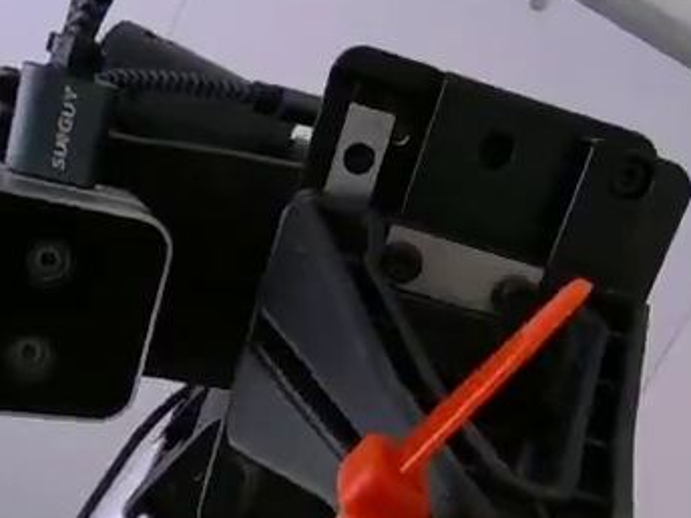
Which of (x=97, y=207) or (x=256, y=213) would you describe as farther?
(x=256, y=213)

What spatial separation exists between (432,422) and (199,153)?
0.298ft

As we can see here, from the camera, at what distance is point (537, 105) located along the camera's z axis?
146 mm

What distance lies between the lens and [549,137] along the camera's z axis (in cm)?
14.6

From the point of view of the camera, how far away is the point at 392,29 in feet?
2.60

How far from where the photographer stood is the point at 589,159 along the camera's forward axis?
0.14 m

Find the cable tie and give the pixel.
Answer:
(380, 472)

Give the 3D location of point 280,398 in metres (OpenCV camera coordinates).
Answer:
(-0.011, 0.023, 0.125)

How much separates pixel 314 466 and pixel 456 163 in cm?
6.4

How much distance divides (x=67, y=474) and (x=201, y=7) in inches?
19.38

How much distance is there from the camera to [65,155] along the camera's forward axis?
139 mm

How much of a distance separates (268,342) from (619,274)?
0.207ft

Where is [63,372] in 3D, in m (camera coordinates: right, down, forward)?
(-0.052, 0.021, 0.140)

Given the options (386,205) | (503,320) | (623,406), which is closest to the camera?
(623,406)

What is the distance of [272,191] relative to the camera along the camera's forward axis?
16.3 centimetres

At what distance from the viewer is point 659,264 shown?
0.469ft

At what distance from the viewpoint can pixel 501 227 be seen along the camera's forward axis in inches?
5.84

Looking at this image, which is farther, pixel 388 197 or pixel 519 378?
pixel 388 197
